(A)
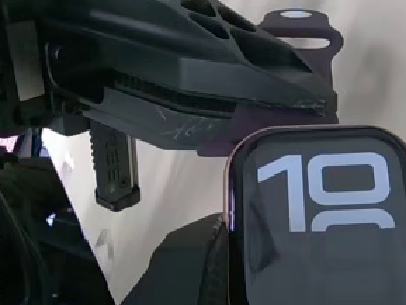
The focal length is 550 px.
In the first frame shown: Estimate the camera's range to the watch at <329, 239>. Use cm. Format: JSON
{"estimate_cm": 9.2}
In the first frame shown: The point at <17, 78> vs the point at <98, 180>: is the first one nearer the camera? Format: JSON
{"estimate": true}
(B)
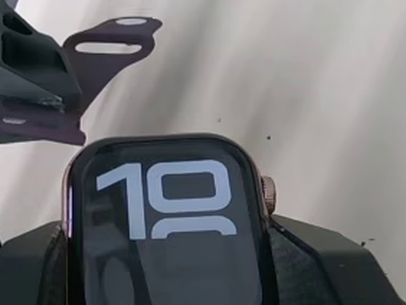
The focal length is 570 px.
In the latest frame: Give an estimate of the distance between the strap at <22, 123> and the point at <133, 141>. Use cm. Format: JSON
{"estimate_cm": 3.1}
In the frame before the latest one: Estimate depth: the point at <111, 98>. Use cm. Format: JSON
{"estimate_cm": 12.2}
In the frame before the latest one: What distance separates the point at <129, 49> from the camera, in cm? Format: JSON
{"estimate_cm": 11.1}
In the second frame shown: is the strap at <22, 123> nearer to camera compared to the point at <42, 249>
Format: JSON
{"estimate": false}
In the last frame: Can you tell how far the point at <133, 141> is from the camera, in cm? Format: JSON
{"estimate_cm": 10.3}
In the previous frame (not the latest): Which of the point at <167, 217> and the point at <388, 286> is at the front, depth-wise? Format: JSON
{"estimate": "point at <388, 286>"}
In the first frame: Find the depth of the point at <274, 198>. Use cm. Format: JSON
{"estimate_cm": 9.6}
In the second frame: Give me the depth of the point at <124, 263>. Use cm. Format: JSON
{"estimate_cm": 9.1}
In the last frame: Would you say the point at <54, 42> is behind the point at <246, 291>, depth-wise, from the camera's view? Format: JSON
{"estimate": true}
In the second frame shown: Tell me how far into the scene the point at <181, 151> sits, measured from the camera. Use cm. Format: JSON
{"estimate_cm": 10.3}
